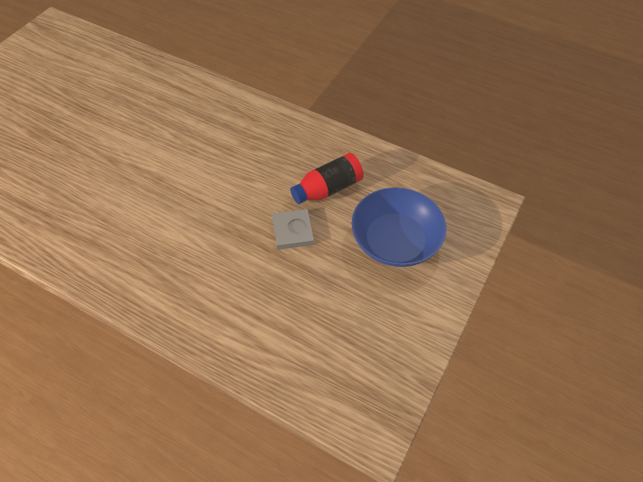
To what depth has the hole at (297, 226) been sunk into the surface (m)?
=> 0.003
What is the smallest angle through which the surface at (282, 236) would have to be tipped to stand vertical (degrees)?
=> 90
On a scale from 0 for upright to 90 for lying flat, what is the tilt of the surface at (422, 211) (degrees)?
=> 41
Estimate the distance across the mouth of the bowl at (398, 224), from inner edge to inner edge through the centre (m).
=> 0.138
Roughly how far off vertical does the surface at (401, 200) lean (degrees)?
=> 37
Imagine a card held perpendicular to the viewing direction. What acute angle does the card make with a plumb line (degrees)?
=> 56
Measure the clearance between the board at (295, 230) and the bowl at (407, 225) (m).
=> 0.062
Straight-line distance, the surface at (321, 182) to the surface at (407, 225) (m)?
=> 0.150
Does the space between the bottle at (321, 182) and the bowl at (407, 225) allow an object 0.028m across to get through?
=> yes
